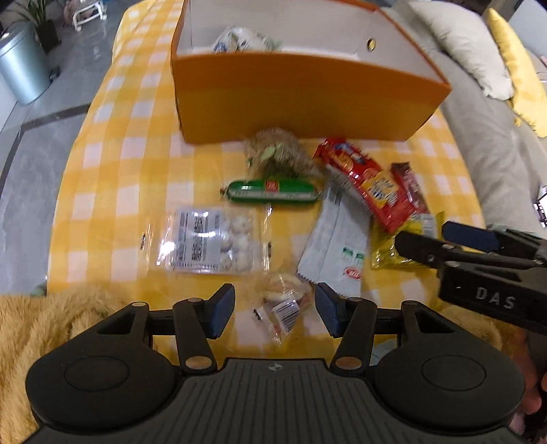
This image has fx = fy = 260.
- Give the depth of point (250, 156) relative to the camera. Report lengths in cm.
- 24.2 centimeters
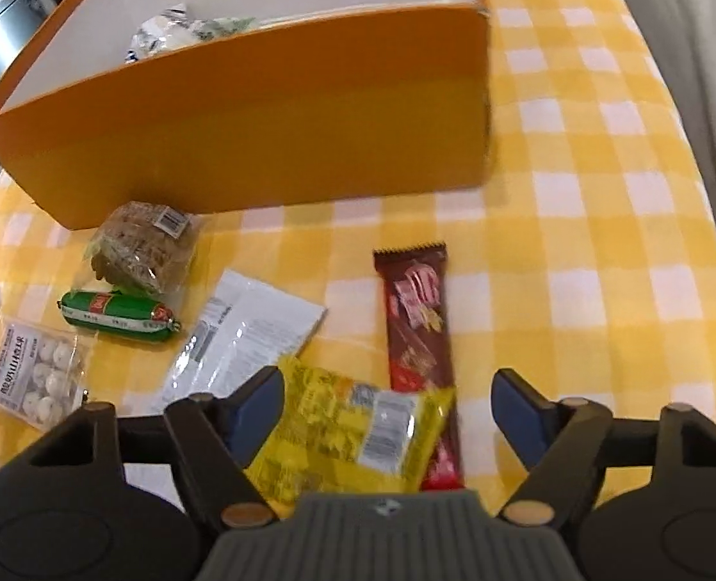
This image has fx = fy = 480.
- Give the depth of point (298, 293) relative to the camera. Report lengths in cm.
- 24.9 centimeters
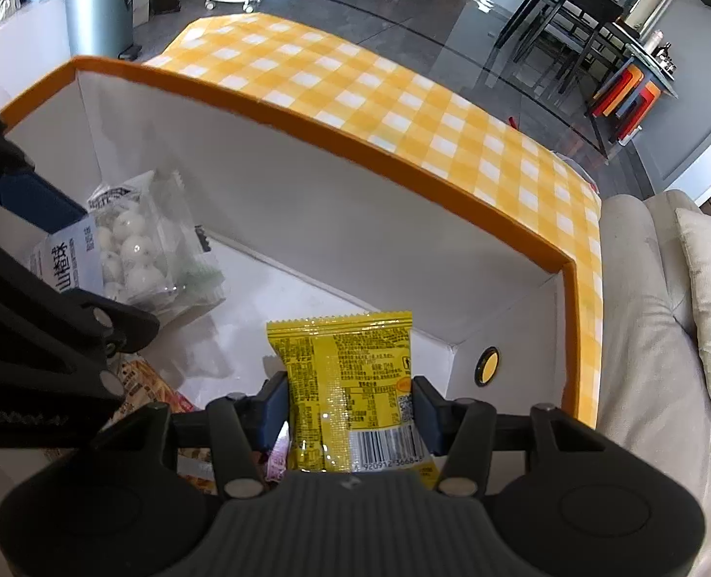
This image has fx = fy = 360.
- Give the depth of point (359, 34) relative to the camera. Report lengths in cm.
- 145.9 centimeters
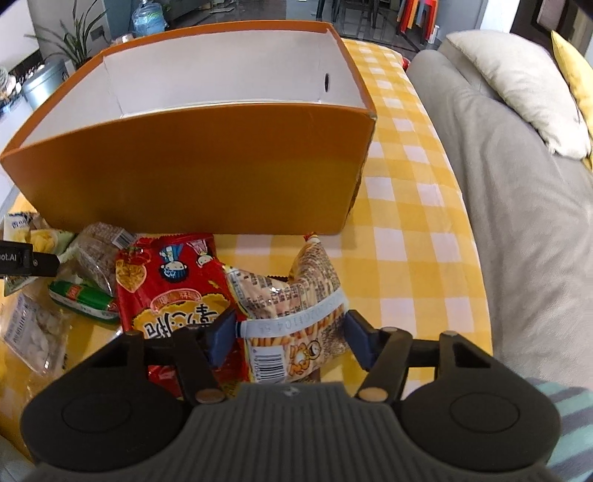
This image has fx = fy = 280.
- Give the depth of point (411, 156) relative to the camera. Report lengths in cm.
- 28.7 centimeters
